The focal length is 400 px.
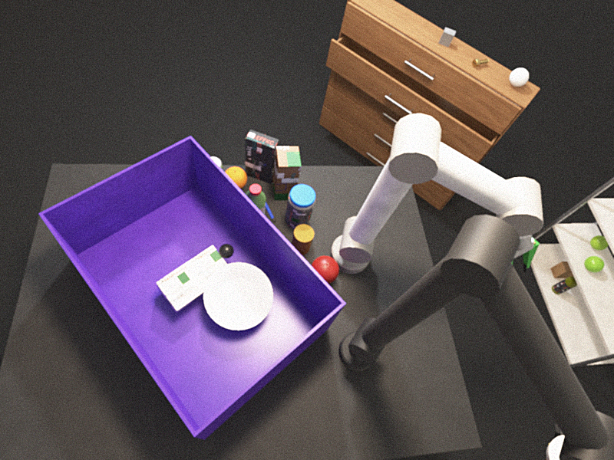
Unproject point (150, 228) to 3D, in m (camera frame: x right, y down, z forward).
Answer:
(-0.455, -0.006, 1.152)

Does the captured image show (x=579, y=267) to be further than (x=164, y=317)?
Yes

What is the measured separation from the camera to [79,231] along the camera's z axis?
1.02 m

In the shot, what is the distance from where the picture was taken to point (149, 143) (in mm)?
2082

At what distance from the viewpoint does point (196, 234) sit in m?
1.16

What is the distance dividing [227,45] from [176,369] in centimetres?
218.0

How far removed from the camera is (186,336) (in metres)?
1.02

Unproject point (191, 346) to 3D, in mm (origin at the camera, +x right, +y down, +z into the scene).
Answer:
(-294, 296, 1011)

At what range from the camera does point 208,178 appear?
1.13 meters

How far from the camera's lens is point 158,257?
3.648 feet

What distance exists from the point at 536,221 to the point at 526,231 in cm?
4.3

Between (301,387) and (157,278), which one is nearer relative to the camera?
(301,387)

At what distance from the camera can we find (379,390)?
102.6cm

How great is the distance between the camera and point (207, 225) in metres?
1.18

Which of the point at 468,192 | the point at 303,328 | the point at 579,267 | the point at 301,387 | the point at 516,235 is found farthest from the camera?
the point at 579,267

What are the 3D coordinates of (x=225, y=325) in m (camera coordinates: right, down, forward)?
(-0.204, 0.238, 0.991)

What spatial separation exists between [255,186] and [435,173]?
1.691ft

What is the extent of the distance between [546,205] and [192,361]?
213.1 centimetres

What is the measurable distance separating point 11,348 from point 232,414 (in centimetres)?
55.5

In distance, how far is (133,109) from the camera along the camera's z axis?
217.8cm

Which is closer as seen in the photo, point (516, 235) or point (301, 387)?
point (516, 235)

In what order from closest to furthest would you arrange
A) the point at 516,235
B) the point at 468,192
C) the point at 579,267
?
the point at 516,235 → the point at 468,192 → the point at 579,267

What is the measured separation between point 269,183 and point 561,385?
0.95m
